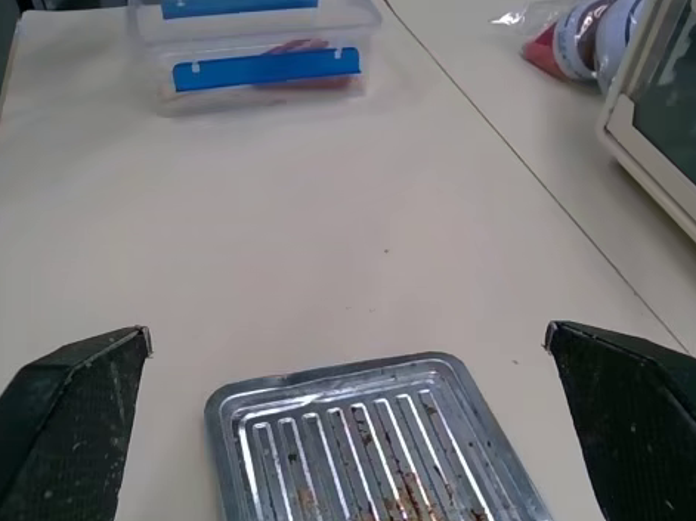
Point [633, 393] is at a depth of 78 millimetres.
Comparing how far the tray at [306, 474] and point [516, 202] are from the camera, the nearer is the tray at [306, 474].
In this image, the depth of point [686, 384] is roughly 71 millimetres.
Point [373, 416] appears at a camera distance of 284 millimetres.
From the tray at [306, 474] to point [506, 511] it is 90 millimetres.
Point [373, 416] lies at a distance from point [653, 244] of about 246 millimetres.
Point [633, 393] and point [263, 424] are 218 millimetres apart.
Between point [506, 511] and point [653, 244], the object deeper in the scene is point [653, 244].
